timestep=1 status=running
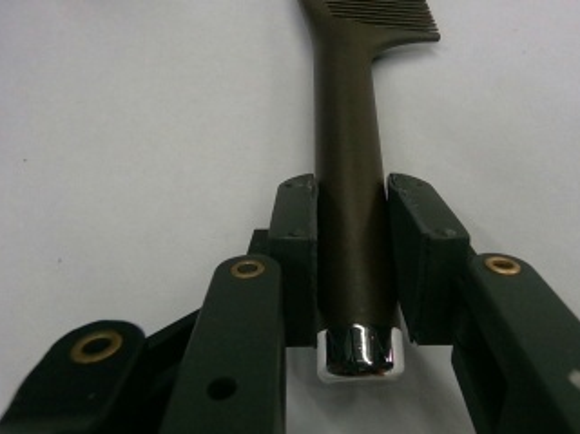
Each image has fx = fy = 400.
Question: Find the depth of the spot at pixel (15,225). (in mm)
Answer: Close to 128 mm.

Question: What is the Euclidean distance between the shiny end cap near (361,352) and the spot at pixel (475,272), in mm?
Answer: Close to 27 mm.

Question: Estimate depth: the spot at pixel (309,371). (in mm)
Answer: Its depth is about 95 mm.

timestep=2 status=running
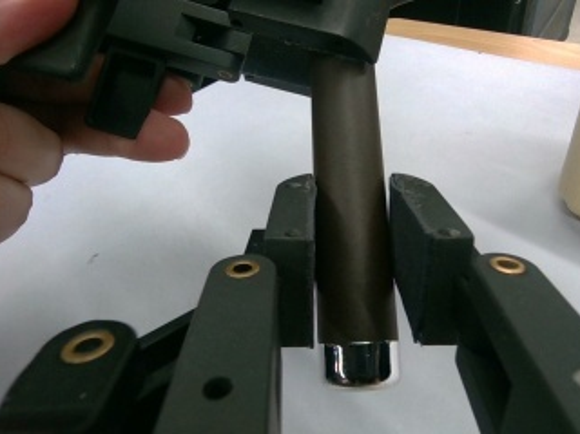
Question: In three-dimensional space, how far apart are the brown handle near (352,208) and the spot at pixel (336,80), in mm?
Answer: approx 37 mm

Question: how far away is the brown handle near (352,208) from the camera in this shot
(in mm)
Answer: Roughly 96 mm.

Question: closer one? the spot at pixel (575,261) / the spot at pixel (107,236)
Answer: That would be the spot at pixel (575,261).

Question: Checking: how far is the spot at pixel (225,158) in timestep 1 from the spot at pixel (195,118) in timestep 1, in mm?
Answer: They're about 22 mm apart.

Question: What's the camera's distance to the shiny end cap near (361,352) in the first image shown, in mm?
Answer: Roughly 76 mm.

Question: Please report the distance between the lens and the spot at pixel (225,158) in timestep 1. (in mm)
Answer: The depth is 128 mm.

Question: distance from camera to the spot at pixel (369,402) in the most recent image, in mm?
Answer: 154 mm from the camera.

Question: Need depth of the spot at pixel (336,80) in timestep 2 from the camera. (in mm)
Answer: I'd estimate 107 mm.

